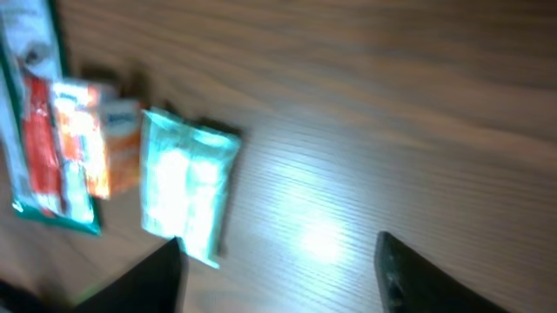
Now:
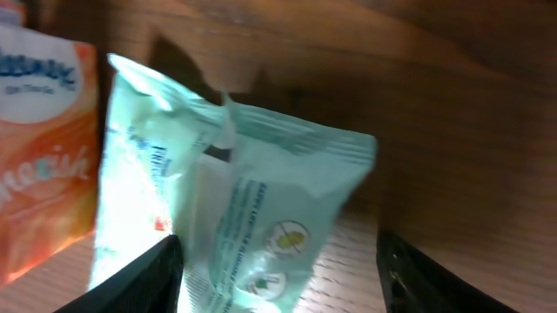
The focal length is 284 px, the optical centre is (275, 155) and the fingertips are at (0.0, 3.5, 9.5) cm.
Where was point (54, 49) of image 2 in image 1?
[127, 108]
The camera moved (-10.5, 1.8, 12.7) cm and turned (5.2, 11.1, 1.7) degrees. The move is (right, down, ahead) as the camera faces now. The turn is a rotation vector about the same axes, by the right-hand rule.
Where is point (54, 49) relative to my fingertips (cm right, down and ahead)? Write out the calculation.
Same point in image 1: (127, 108)
Lens distortion: small
Corrected for the turn = (127, 108) rotated by (-5.2, -11.1, -1.7) degrees = (49, 136)
Shift in y = 136 - 49 = 87 px
Pixels from centre = 136 - 155 = -19 px
Depth = (focal length * move down - pixels from centre * move ahead) / shift = (284 * 1.8 - (-19) * 12.7) / 87 = (511.2 - (-241.3)) / 87 = 752.5 / 87 = 8.6 cm
Right of the camera = (x - centre x) * depth / focal length = (54 - 275) * 8.6 / 284 = -6.7 cm
Down from the camera = (y - centre y) * depth / focal length = (49 - 155) * 8.6 / 284 = -3.2 cm
From the fingertips = (right, down, depth) - fingertips = (-6.7, -3.2, 8.6) - (0.0, 3.5, 9.5) = (-6.7, -6.7, -0.9) cm
Would the fingertips close on that exact spot? no
